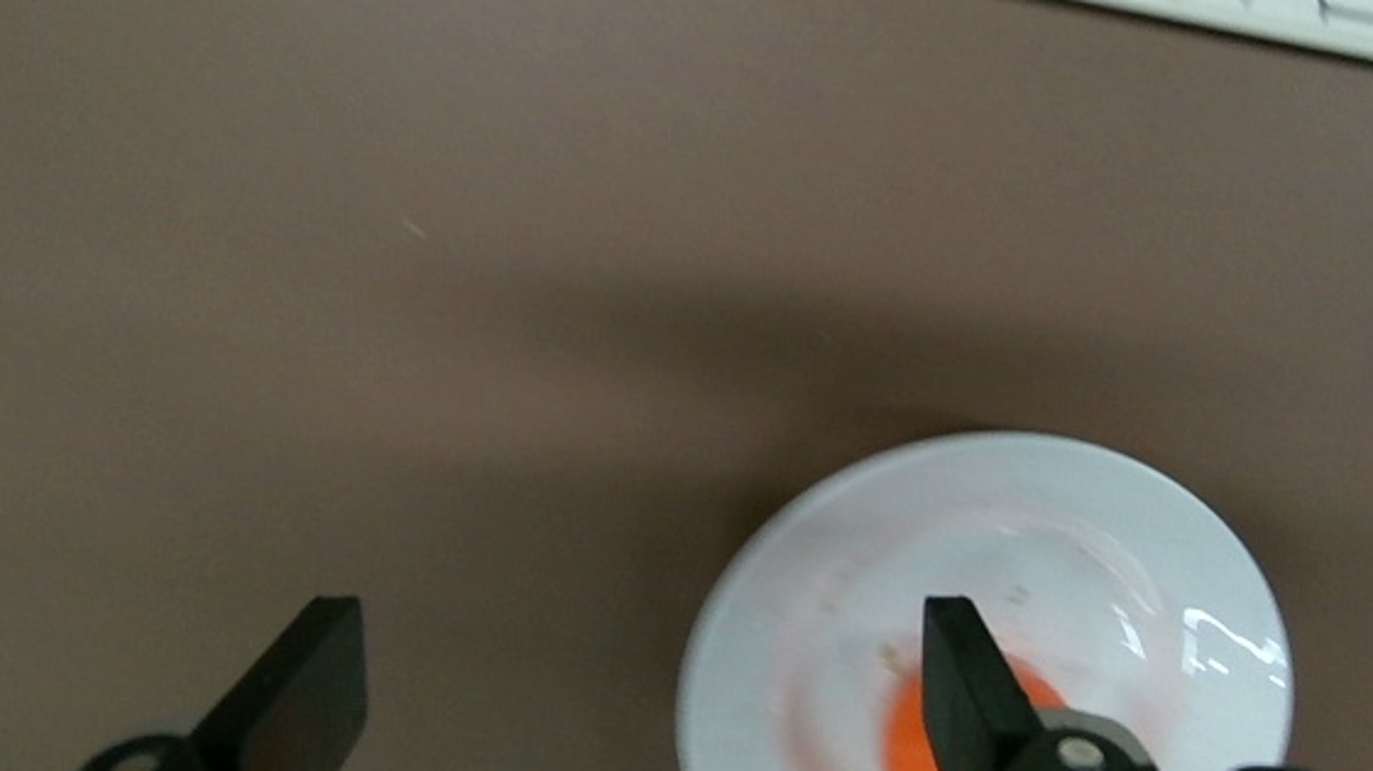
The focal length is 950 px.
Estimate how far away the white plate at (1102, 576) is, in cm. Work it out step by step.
Real size: about 21.5 cm
Opposite edges: (686, 661), (1270, 597)
Size in pixels = sqrt((1270 - 686)^2 + (661 - 597)^2) = 587 px
Distance from the camera = focal length * real size / size in pixels = 950 * 21.5 / 587 = 34.8 cm
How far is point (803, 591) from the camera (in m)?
0.36
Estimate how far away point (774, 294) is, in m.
0.35
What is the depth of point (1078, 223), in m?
0.35
